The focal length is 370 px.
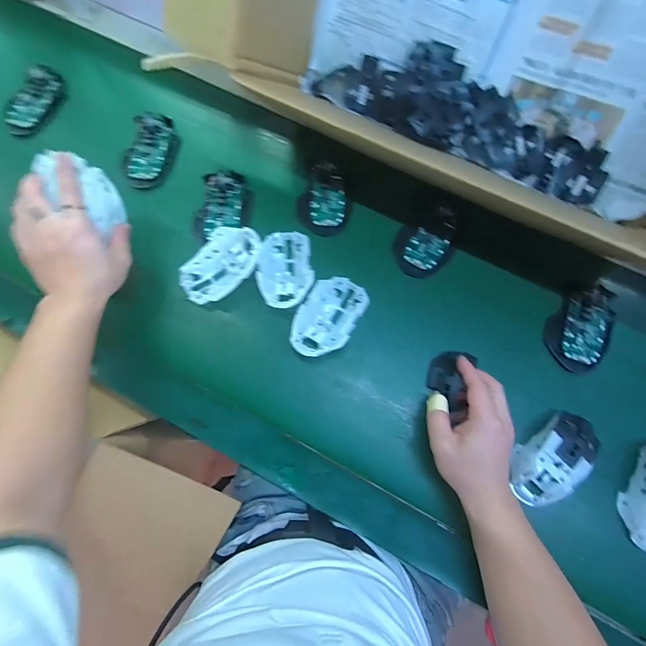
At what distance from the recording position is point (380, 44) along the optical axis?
1.656 ft

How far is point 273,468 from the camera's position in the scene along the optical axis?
42.2 centimetres

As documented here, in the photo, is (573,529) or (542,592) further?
(573,529)

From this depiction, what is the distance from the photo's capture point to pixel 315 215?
50.9 cm

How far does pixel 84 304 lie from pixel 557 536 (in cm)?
61.9

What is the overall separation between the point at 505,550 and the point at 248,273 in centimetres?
41.3

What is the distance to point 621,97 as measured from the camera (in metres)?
0.422

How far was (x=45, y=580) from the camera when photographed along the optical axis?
0.778 ft

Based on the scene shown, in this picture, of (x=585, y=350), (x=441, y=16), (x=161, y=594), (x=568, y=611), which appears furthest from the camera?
(x=441, y=16)

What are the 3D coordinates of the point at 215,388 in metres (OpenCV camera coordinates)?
(-0.136, 0.087, 0.471)

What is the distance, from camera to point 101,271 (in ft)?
1.372

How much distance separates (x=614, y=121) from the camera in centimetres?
43.2

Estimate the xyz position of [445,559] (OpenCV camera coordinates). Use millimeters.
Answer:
(135, 260, 378)

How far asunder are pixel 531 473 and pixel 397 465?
0.144 metres

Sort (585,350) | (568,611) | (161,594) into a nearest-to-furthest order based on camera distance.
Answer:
(568,611)
(161,594)
(585,350)

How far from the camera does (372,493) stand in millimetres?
417

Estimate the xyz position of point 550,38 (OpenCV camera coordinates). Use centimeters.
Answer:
(27.3, -33.7, 44.5)

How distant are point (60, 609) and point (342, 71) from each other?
64.0cm

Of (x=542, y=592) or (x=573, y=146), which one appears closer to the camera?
(x=542, y=592)

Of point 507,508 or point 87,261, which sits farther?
point 87,261

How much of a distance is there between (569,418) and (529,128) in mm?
373

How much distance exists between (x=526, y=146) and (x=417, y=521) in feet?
1.622

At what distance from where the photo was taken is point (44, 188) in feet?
1.392
